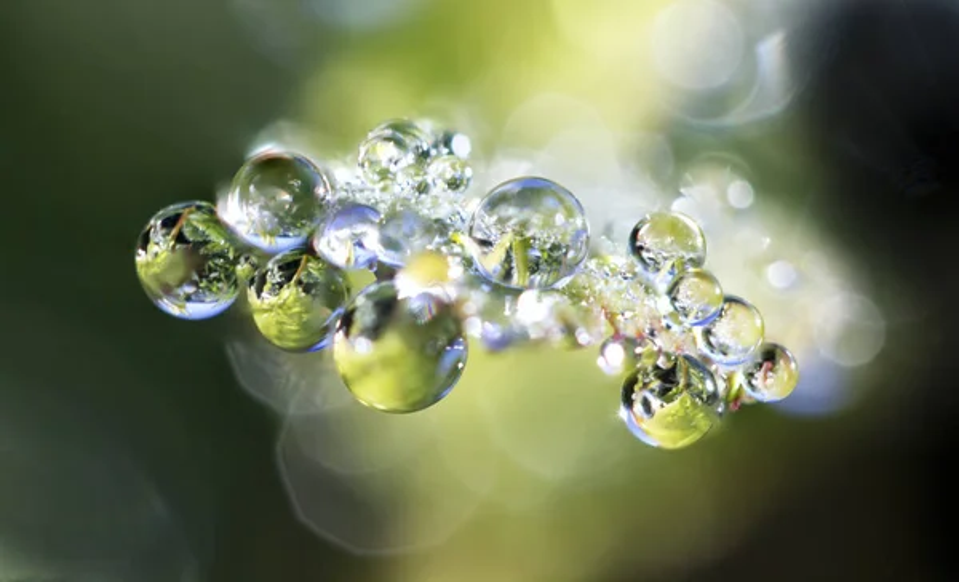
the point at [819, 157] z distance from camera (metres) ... 0.03
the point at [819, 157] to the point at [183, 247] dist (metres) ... 0.02
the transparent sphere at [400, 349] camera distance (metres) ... 0.02
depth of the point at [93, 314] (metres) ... 0.03
